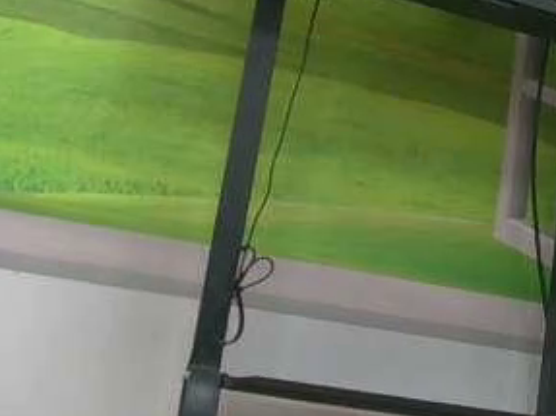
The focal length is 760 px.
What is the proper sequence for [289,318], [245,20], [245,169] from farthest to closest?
1. [245,20]
2. [289,318]
3. [245,169]

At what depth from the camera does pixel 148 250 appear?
1.16m

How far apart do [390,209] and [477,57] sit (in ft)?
1.02

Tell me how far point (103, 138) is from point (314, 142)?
315mm

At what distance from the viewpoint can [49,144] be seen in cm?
118.1

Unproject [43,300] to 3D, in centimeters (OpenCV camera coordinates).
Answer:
(-33.0, 13.6, 113.1)

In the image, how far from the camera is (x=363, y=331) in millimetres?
1161

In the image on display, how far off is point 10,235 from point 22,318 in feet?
0.40

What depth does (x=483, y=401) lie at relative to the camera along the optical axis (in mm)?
1154

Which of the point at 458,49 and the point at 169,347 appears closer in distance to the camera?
the point at 169,347

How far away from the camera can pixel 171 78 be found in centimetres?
122.0

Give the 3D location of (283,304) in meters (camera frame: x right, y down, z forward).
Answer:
(0.011, 0.148, 1.160)

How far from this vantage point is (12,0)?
1223 millimetres

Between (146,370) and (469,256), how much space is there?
0.53 m

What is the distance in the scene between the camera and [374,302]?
3.845 feet

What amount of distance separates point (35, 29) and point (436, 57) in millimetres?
620

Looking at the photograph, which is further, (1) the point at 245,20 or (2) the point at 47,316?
(1) the point at 245,20

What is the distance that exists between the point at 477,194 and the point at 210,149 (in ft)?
1.42

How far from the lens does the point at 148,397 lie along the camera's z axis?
1114 mm

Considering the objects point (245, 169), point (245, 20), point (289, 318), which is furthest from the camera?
point (245, 20)

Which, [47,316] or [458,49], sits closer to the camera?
[47,316]

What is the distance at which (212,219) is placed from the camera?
3.860ft

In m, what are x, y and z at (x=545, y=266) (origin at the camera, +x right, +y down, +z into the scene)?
(0.440, 0.094, 1.203)
